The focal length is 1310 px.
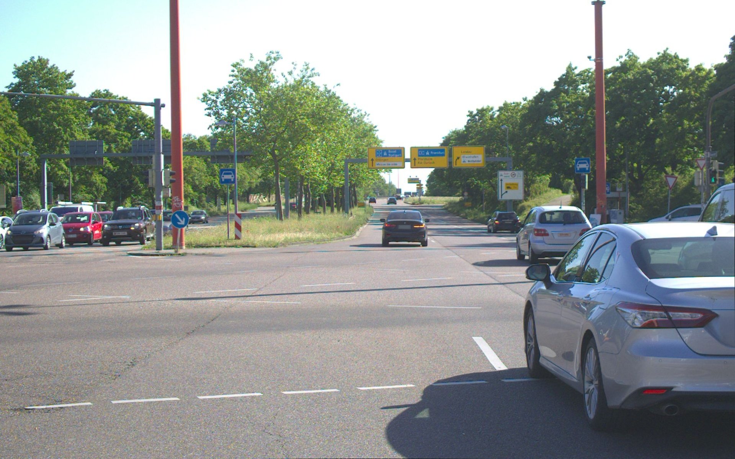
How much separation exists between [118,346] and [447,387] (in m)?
4.48

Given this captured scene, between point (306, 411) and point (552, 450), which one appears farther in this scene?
point (306, 411)

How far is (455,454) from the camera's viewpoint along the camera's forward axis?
27.6 feet

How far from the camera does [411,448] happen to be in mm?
8683

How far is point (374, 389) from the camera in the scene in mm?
11372

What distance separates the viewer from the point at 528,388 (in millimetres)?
11525

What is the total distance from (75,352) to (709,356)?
8.03 meters

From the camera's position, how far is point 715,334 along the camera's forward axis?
25.7 ft

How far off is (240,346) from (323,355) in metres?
1.26

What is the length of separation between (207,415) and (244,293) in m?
13.1

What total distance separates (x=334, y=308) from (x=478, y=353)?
19.9 feet

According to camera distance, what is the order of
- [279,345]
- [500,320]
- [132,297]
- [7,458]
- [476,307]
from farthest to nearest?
[132,297]
[476,307]
[500,320]
[279,345]
[7,458]

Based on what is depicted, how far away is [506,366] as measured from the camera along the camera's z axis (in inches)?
509

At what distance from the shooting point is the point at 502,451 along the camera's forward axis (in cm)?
852

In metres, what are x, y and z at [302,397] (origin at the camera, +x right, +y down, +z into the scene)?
(-0.52, 1.43, 10.92)

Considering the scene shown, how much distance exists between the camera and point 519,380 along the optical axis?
39.3ft

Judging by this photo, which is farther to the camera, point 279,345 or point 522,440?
point 279,345

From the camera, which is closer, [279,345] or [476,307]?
[279,345]

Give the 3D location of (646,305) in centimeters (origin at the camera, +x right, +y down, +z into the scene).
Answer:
(176, 50, 821)

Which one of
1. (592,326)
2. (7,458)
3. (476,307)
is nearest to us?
(7,458)

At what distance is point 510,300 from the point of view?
21418mm

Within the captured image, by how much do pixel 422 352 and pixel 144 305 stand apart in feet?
24.4

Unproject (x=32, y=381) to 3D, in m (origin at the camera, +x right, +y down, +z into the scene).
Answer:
(-3.02, 1.42, 11.91)
